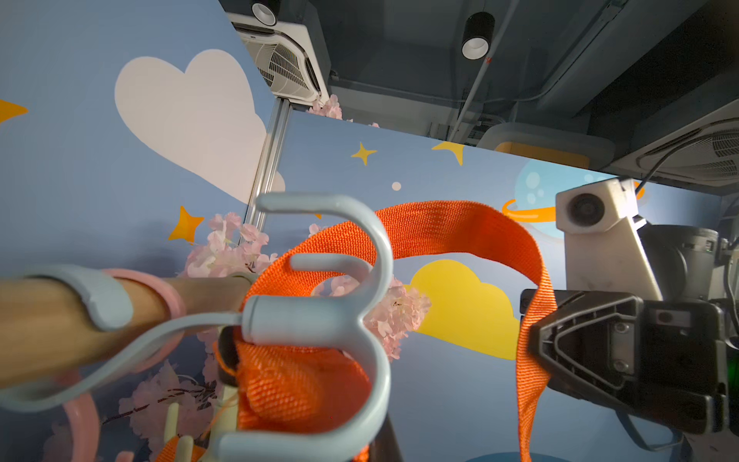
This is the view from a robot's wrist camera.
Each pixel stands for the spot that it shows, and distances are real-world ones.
Pixel <610, 77> and pixel <391, 268> sit about 3047 millimetres from each other.
From the lens, pixel <391, 268> is about 90 millimetres away.
Out of pixel <481, 373> and pixel <77, 100>, the one further from the camera is pixel <481, 373>.
In this image, the depth of pixel <112, 92> is roughly 291 millimetres.
Of pixel <428, 418> and pixel <610, 77>, the lower depth value goes to pixel <428, 418>.
